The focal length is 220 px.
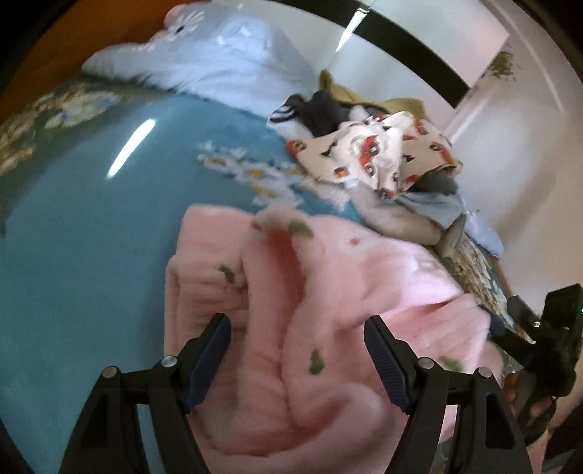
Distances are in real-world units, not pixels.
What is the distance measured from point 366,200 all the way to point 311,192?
0.10m

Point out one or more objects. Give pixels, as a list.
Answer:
- pink fleece garment (328,310)
- bed (73,237)

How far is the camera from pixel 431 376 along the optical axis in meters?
0.06

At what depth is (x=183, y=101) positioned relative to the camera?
1.223 ft

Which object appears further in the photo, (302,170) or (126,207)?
(302,170)

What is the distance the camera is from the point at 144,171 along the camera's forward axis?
221 millimetres

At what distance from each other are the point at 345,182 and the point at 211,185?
0.711 feet

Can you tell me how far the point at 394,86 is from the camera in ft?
3.93

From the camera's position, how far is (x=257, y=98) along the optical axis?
436mm

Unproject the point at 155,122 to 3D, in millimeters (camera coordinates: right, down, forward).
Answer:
(-248, -239, 288)

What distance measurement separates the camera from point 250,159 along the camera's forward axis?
33.0 centimetres

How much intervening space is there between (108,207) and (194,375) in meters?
0.21

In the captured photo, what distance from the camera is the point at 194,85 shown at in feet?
1.27

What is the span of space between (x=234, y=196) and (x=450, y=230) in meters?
0.43

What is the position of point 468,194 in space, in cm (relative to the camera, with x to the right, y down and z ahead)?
(213.9, -75.6, 206.5)

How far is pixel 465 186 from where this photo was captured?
2.12 m

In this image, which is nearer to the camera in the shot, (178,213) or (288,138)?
(178,213)
